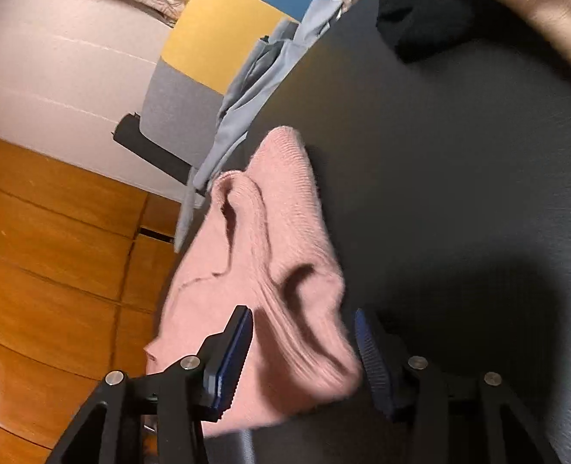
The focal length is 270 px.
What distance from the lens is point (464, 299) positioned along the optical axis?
90 mm

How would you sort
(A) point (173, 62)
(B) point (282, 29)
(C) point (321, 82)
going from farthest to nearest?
(A) point (173, 62) → (B) point (282, 29) → (C) point (321, 82)

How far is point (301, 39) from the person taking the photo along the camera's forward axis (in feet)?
1.872

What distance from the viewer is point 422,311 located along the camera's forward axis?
0.106 metres

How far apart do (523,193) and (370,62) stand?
18.0cm

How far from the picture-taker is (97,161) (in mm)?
1325

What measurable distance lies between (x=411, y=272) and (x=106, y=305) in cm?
133.5

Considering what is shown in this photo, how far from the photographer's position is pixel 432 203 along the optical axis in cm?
11.8

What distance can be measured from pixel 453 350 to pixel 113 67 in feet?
5.024

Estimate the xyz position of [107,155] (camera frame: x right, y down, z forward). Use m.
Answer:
(-1.086, -0.465, 1.316)

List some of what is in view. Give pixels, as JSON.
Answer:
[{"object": "beige knit garment", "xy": [569, 24]}]

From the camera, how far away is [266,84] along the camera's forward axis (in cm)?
70.5

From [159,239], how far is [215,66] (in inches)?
39.67

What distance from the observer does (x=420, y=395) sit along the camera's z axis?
0.057m

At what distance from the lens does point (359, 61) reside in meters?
0.209

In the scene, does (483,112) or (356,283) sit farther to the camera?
(356,283)

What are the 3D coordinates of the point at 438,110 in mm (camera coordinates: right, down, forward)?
(86, -71, 122)

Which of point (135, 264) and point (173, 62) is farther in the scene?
point (135, 264)
